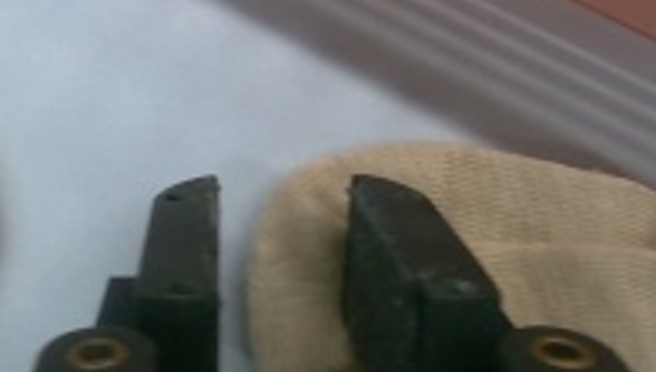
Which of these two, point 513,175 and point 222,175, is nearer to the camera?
point 513,175

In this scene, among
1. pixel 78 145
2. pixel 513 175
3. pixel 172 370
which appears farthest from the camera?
pixel 78 145

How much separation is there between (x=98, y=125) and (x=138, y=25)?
0.76 inches

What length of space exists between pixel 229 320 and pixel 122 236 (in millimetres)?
31

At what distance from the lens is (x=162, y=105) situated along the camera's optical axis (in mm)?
119

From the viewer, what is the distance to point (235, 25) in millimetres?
125

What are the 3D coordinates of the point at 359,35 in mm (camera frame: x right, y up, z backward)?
(5, 26, -127)

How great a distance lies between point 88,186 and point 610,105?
8.7cm

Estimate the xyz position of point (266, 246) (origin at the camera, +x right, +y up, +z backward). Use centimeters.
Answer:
(-0.8, -0.8, -9.1)

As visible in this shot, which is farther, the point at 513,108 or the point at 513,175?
the point at 513,108

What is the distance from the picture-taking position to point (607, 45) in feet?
0.430

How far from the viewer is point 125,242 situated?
112 millimetres

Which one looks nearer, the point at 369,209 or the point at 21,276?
the point at 369,209

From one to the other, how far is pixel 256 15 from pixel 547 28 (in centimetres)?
5.0

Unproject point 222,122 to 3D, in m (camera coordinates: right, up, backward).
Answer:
(-0.018, 0.011, -0.120)

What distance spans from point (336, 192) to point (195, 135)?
35mm

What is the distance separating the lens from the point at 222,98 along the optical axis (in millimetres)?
121

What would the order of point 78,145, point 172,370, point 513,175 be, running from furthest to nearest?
point 78,145
point 513,175
point 172,370

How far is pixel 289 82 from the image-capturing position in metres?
0.123

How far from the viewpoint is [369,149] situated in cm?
11.7

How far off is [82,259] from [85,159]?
0.055 ft

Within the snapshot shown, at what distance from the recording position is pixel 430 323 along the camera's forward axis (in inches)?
2.76

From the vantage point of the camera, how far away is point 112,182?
11.5 cm
